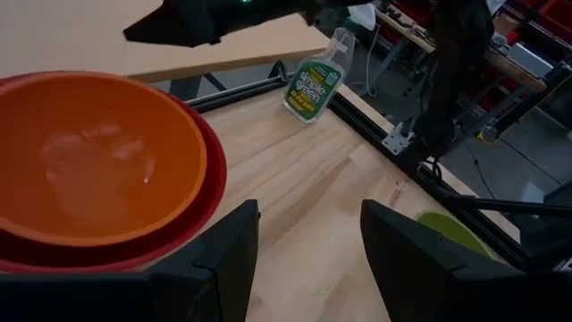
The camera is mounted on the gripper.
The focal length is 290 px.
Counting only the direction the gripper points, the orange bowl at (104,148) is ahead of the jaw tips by 26.5 centimeters.
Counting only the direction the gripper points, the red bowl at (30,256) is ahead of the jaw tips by 8.6 centimeters.
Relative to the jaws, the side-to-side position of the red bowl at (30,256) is 20.9 centimeters left.
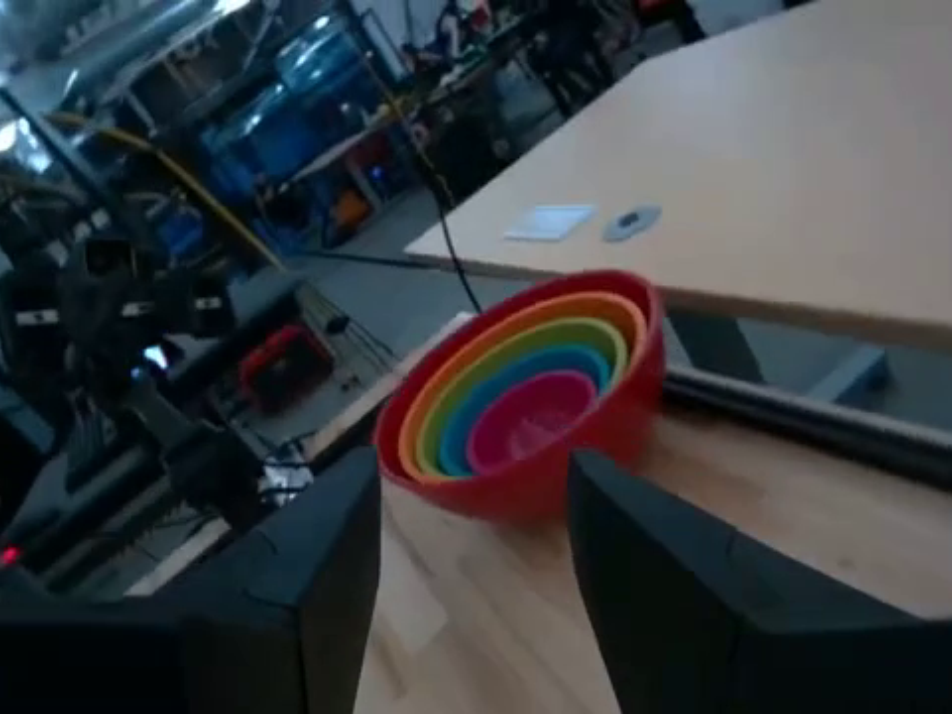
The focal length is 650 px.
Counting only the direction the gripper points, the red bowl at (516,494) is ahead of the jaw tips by 28.4 centimeters.
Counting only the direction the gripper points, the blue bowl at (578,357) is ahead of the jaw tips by 40.6 centimeters.
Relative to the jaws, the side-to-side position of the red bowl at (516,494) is 6.0 centimeters right.
